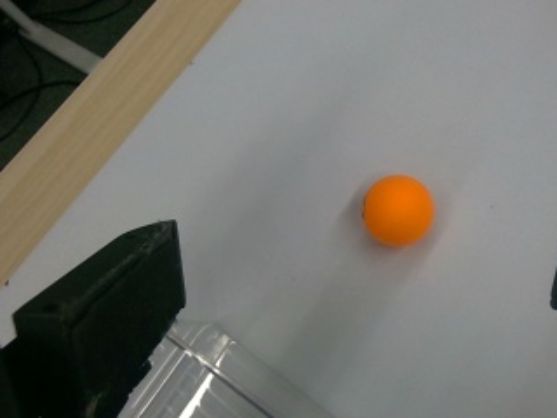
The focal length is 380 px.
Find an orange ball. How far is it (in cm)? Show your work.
Position in the image: (399, 204)
Edges: (372, 235), (423, 185)
Size in pixels = sqrt((423 - 372)^2 + (235 - 185)^2) = 71 px
Physical size ≈ 3.9 cm
Depth = focal length * physical size / size in pixels = 380 * 3.9 / 71 = 20.9 cm
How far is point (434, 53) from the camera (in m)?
0.273
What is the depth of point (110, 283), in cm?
6.2
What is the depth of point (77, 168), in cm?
29.9
